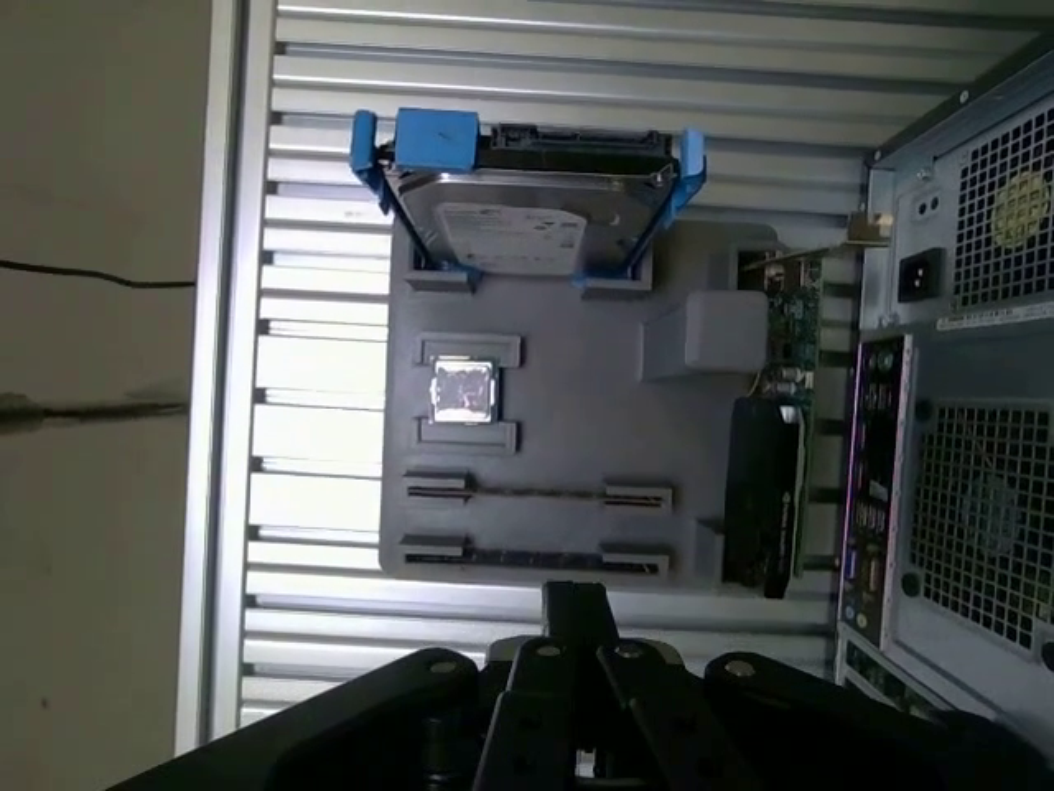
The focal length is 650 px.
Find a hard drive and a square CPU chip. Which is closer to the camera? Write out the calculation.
Hard drive: at (519, 216), depth ≈ 25.5 cm
Square CPU chip: at (463, 391), depth ≈ 35.3 cm
Depths: 25.5 < 35.3
Answer: hard drive
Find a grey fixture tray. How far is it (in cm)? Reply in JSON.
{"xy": [560, 412], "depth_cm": 36.4}
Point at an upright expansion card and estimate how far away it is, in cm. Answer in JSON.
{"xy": [791, 330], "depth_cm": 30.6}
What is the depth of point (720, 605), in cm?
37.4
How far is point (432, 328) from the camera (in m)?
0.363
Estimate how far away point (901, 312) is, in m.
0.345
